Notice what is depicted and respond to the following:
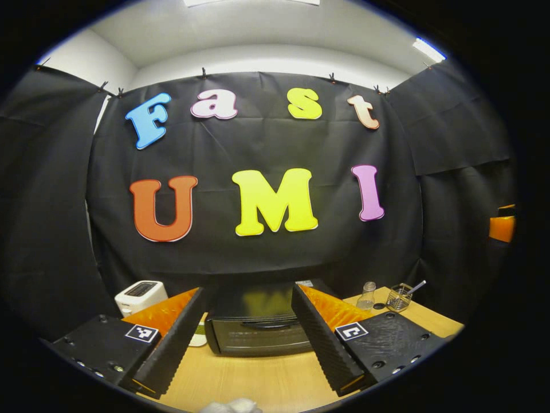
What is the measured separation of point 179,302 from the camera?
99mm

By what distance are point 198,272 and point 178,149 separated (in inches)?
22.90

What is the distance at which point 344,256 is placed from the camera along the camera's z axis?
0.726 metres

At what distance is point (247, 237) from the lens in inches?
26.91

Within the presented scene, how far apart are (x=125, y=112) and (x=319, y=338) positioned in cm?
113.1

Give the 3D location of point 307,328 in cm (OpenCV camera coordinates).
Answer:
(2.5, 9.1, 9.6)

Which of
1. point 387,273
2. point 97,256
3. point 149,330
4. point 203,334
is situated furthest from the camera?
point 387,273

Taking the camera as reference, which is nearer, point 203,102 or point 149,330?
point 149,330

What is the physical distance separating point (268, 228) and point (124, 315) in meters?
0.627

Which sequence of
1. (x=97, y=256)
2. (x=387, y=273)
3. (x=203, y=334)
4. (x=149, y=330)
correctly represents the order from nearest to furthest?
1. (x=149, y=330)
2. (x=203, y=334)
3. (x=97, y=256)
4. (x=387, y=273)

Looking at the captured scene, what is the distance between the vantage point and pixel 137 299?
0.350 metres

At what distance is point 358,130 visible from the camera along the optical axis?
2.664 ft

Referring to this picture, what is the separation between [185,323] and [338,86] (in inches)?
50.34

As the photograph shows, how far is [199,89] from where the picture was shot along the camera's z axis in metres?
0.684

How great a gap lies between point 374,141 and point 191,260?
1086 millimetres

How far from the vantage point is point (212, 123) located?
693 mm

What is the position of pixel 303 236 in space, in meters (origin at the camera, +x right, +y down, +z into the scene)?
(0.115, 0.135, 0.715)

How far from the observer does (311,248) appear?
0.711m

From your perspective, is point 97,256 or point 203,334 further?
point 97,256

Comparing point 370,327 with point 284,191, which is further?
point 284,191

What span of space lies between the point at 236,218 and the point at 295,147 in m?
0.431

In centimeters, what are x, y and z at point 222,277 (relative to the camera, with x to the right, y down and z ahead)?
(-19.5, 31.0, 63.4)

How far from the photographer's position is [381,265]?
763 millimetres
